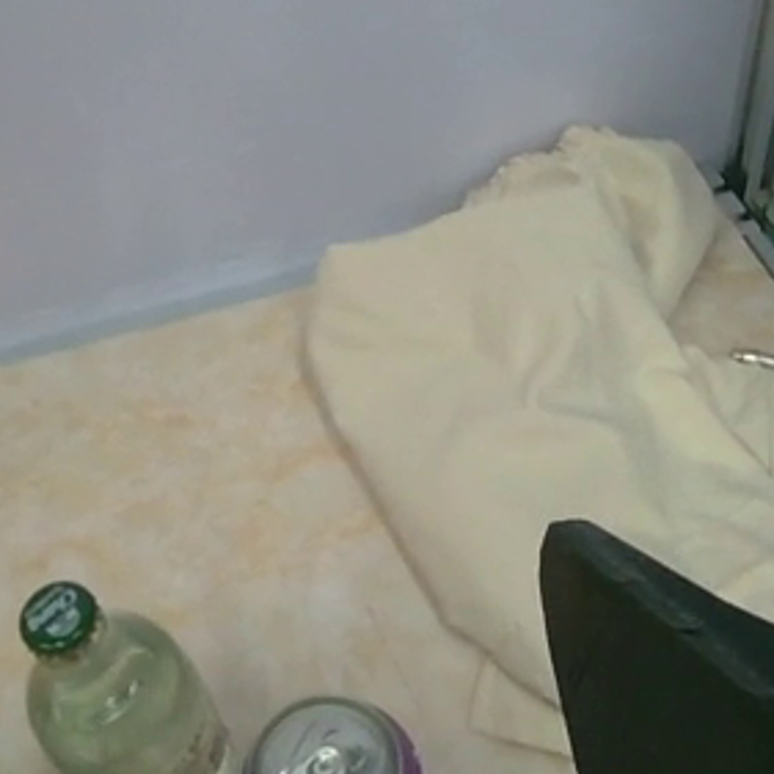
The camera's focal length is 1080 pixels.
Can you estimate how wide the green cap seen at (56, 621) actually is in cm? roughly 2.7 centimetres
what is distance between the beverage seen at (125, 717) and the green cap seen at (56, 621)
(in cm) roughly 5.1 centimetres
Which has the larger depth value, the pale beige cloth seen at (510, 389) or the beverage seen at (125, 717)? The pale beige cloth is further away.
